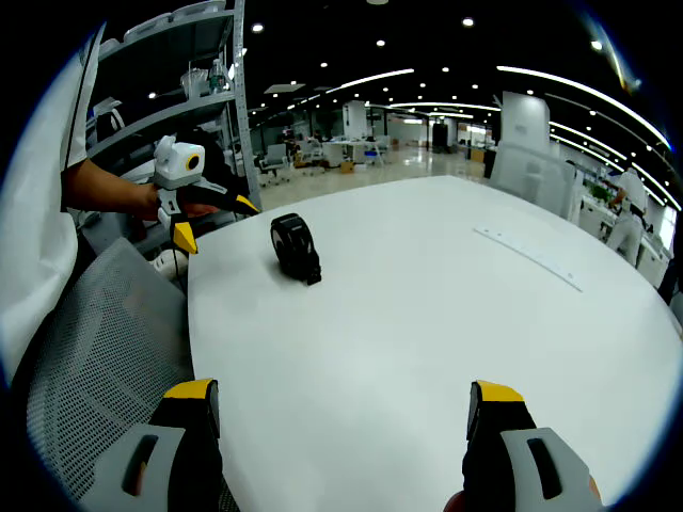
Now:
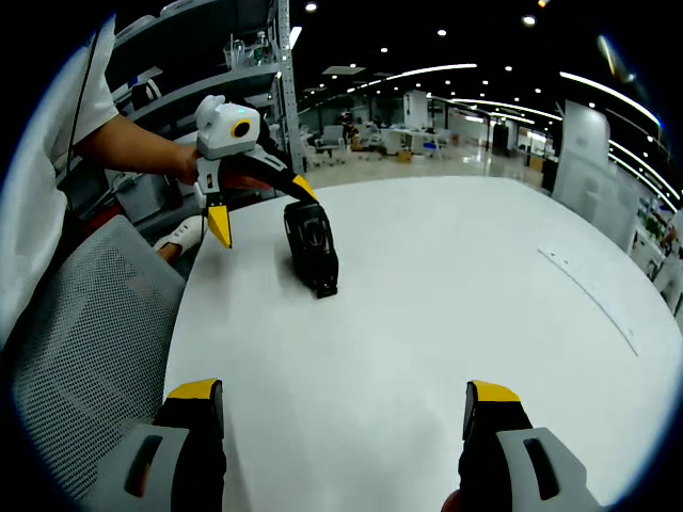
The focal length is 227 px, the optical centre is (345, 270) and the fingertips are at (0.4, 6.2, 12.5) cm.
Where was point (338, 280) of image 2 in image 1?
[319, 272]
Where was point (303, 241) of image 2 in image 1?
[293, 243]
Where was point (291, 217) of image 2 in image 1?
[279, 227]
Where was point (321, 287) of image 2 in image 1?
[309, 277]
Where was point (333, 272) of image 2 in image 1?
[316, 265]
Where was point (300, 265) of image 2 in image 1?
[289, 264]
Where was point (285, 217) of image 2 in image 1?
[272, 228]
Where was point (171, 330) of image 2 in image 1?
[184, 338]
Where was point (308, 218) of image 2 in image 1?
[294, 226]
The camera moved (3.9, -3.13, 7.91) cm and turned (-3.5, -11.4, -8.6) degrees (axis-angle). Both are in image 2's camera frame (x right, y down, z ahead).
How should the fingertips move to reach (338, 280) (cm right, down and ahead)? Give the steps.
Same point in image 1: (319, 272)
Lens distortion: small
Corrected for the turn = (319, 272) rotated by (3.5, 11.4, 8.6) degrees = (365, 258)
Disparity in x = 365 - 338 = 27 px
Pixels from centre = 365 - 345 = 20 px
Depth = (focal length * move right - pixels from centre * move ahead) / disparity = (227 * 3.9 - 20 * 7.91) / 27 = (885.3 - 158.2) / 27 = 727.1 / 27 = 26.9 cm
Right of the camera = (x - centre x) * depth / focal length = (338 - 345) * 26.9 / 227 = -0.8 cm
Down from the camera = (y - centre y) * depth / focal length = (280 - 270) * 26.9 / 227 = 1.2 cm
From the fingertips = (right, down, depth) - fingertips = (-0.8, 1.2, 26.9) - (0.4, 6.2, 12.5) = (-1.2, -5.0, 14.4) cm
Would the fingertips close on that exact spot? no
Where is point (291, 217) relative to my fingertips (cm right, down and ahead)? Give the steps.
Same point in image 1: (279, 227)
Lens distortion: small
Corrected for the turn = (279, 227) rotated by (3.5, 11.4, 8.6) degrees = (333, 208)
Disparity in x = 333 - 291 = 42 px
Pixels from centre = 333 - 345 = -12 px
Depth = (focal length * move right - pixels from centre * move ahead) / disparity = (227 * 3.9 - (-12) * 7.91) / 42 = (885.3 - (-94.92)) / 42 = 980.22 / 42 = 23.3 cm
Right of the camera ≈ -5.7 cm
Down from the camera ≈ -5.7 cm
From the fingertips = (right, down, depth) - fingertips = (-5.7, -5.7, 23.3) - (0.4, 6.2, 12.5) = (-6.1, -11.9, 10.8) cm
Would the fingertips close on that exact spot? no
